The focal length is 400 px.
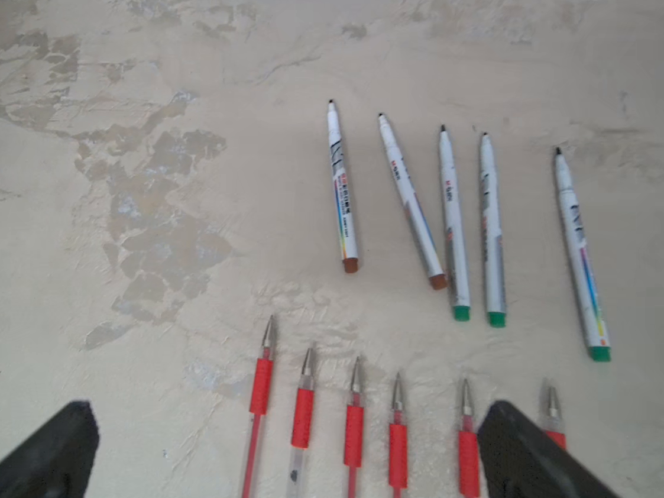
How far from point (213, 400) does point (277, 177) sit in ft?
0.503

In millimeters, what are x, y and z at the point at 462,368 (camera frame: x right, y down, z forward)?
(79, 67, 268)

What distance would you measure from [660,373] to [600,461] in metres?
0.063

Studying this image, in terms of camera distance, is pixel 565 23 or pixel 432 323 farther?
pixel 565 23

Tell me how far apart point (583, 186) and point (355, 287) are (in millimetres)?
178

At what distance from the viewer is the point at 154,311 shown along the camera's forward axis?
27.5cm

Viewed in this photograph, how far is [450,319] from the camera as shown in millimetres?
277

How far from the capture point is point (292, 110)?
0.324 m

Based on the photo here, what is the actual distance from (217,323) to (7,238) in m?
0.185

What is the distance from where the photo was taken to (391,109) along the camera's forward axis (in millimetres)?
325

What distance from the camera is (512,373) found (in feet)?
0.878

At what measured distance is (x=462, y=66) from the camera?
33.8 centimetres

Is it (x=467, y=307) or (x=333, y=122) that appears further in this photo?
(x=333, y=122)

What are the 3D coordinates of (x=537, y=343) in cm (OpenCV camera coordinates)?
(12.6, 5.3, 27.3)

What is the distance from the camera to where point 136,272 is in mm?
283

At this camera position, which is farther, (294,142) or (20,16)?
(20,16)

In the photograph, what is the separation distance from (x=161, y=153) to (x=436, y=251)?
0.743ft

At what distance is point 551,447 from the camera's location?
0.087 m

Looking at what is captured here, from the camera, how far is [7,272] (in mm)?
281

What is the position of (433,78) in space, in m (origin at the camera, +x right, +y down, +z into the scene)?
(0.084, -0.134, 0.334)

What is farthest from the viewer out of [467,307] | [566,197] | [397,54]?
[397,54]

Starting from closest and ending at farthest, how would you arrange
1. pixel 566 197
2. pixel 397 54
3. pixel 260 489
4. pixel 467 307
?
pixel 260 489 → pixel 467 307 → pixel 566 197 → pixel 397 54

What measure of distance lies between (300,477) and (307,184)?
18.0 centimetres
